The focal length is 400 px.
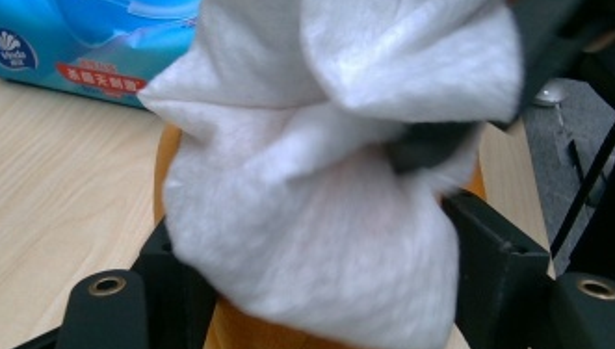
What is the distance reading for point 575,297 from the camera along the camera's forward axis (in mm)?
66

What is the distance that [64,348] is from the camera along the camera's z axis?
0.164 ft

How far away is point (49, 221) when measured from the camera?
0.201 m

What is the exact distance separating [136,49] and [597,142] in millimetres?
1545

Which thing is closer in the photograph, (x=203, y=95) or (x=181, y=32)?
(x=203, y=95)

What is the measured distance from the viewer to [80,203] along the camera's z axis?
0.211 m

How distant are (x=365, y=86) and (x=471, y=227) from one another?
0.115ft

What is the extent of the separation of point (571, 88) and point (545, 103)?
0.647 feet

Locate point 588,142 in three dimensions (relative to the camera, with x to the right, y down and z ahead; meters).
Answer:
(0.917, -0.106, 1.360)

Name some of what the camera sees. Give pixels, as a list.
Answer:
- white wipe (331, 166)

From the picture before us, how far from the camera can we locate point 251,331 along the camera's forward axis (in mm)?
82

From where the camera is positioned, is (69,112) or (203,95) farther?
(69,112)

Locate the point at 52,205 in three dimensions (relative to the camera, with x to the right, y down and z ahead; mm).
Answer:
(-137, 16, 209)

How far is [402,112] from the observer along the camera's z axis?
78mm

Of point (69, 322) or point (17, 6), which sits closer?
point (69, 322)

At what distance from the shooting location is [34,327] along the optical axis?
164 millimetres

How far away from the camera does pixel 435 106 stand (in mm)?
78

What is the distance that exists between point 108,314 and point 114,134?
21.9 centimetres
